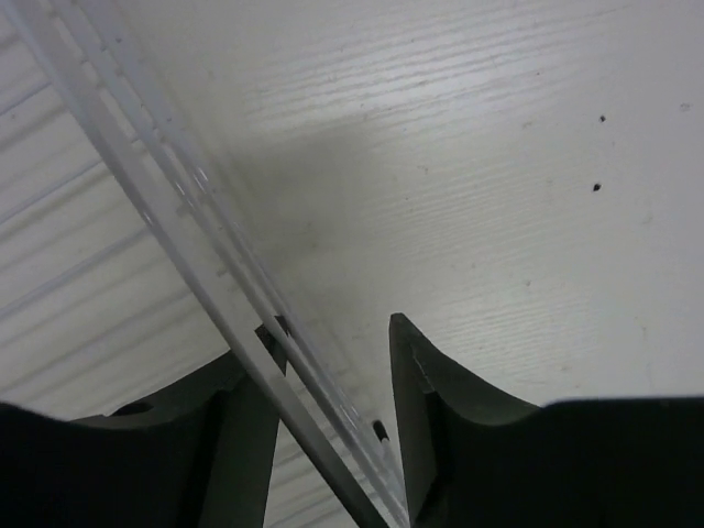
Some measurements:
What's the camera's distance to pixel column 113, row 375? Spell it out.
Twenty-one centimetres

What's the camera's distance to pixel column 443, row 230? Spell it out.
Twenty centimetres

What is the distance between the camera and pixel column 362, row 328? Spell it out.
Twenty-one centimetres

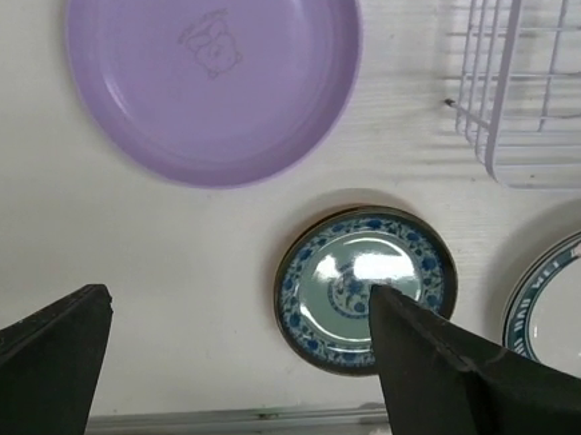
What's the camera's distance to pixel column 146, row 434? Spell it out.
Forty-eight centimetres

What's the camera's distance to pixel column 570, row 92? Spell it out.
Forty-one centimetres

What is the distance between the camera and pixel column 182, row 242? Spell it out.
Forty-two centimetres

